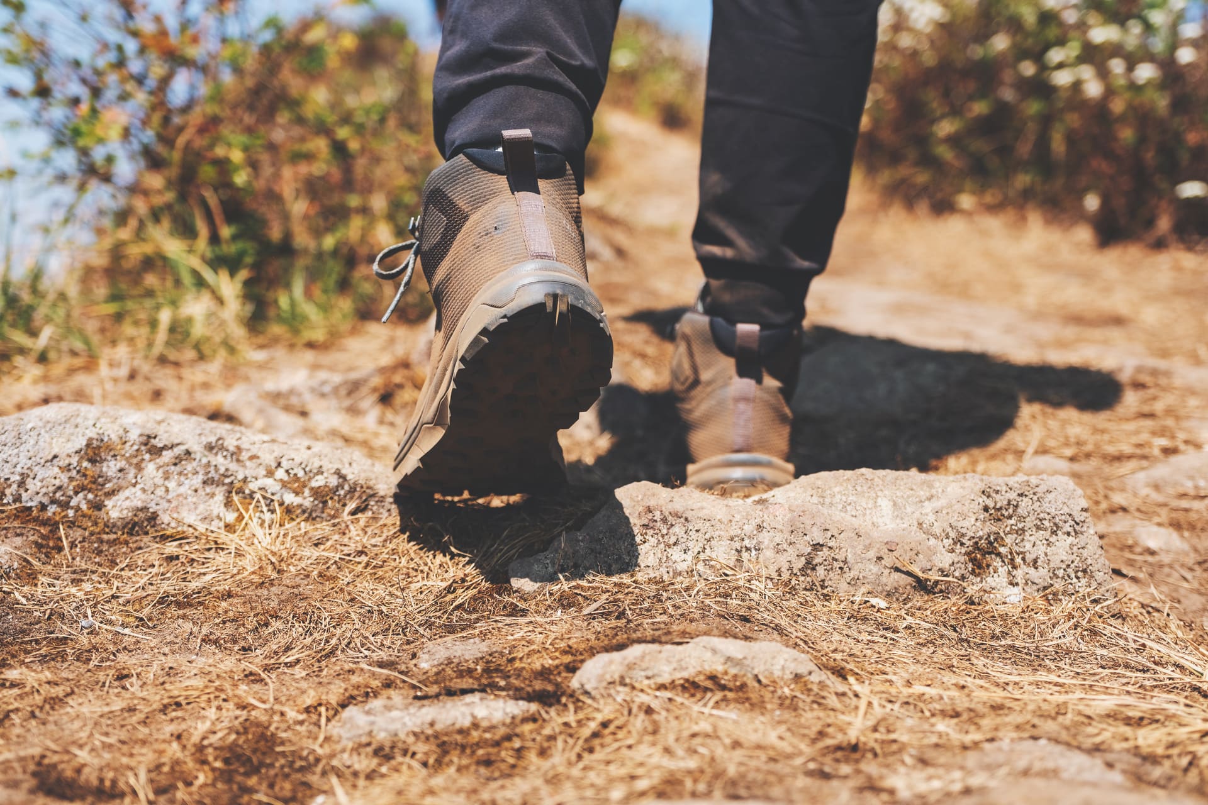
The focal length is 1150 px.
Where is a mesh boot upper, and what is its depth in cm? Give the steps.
Location: (484, 234)
Endpoints: (422, 266), (576, 186)
Span in pixels = √((576 − 422)² + (266 − 186)²) = 174 px
Real span ≈ 9.8 cm
Depth = focal length × real span ÷ span in pixels = 1150 × 9.8 ÷ 174 = 64.8 cm
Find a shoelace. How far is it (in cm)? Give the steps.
Location: (401, 268)
Endpoints: (382, 322), (417, 215)
Span in pixels = √((417 − 382)² + (322 − 215)²) = 113 px
Real span ≈ 7.0 cm
Depth = focal length × real span ÷ span in pixels = 1150 × 7.0 ÷ 113 = 71.2 cm
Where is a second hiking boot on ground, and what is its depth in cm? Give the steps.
Location: (735, 401)
Endpoints: (723, 319), (744, 492)
Span in pixels = √((744 − 723)² + (492 − 319)²) = 174 px
Real span ≈ 12.1 cm
Depth = focal length × real span ÷ span in pixels = 1150 × 12.1 ÷ 174 = 80.0 cm
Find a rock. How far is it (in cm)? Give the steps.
Location: (847, 532)
Endpoints: (513, 566), (1093, 532)
Span in pixels = √((1093 − 513)² + (566 − 532)²) = 581 px
Real span ≈ 35.5 cm
Depth = focal length × real span ÷ span in pixels = 1150 × 35.5 ÷ 581 = 70.3 cm
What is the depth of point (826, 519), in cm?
69.6
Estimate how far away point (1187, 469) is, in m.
0.896
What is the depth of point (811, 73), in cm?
73.5
